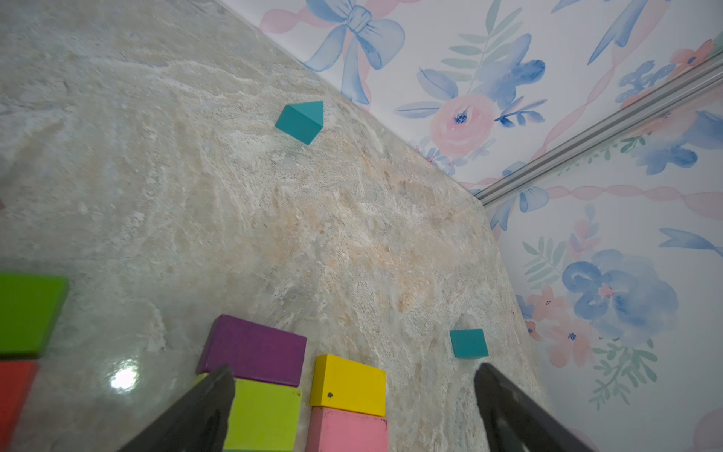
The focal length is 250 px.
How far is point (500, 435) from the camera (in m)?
0.081
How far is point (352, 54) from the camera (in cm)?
37.3
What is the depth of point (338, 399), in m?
0.175
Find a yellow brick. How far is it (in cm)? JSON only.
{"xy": [350, 385], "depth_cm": 18.5}
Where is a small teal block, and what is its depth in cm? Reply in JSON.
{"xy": [299, 121], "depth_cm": 26.0}
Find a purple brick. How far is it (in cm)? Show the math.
Location: (262, 352)
Edges: (206, 343), (303, 357)
Size in the image = sqrt((303 - 206)**2 + (357 - 343)**2) = 98 px
Real size ~ 6.0 cm
Distance = focal length * real size / size in the image = 250 * 6.0 / 98 = 15.3 cm
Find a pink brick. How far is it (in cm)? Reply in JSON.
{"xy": [340, 430], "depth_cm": 16.7}
